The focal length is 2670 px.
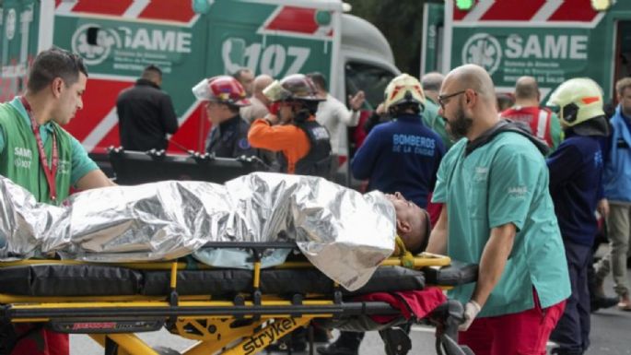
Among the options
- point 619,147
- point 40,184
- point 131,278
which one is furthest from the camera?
point 619,147

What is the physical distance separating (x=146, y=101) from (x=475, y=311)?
45.2 ft

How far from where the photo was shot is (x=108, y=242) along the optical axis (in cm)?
895

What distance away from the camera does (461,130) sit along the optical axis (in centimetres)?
1090

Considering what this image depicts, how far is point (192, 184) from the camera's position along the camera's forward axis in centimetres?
969

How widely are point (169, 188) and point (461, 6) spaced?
601 inches

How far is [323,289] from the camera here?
31.5ft

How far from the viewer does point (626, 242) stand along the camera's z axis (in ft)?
69.2

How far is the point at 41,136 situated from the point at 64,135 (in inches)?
14.1

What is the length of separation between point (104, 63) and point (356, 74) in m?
5.62

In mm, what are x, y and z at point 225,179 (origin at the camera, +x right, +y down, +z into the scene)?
(-588, 12, 17391)

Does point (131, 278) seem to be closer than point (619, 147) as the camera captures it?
Yes

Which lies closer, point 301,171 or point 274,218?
point 274,218

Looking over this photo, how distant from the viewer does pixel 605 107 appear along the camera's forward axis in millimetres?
23078

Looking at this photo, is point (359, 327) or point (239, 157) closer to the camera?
point (359, 327)

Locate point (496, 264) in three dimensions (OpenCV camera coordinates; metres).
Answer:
(0.70, 0.33, 10.30)

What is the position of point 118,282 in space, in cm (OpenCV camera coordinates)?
(-66, 35, 887)

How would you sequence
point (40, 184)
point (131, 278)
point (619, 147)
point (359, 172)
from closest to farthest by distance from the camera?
point (131, 278) → point (40, 184) → point (359, 172) → point (619, 147)

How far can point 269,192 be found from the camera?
972 centimetres

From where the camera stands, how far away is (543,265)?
1076 centimetres

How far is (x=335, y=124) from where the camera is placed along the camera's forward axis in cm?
2333

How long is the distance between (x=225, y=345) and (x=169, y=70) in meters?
15.9

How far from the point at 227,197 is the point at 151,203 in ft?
1.79
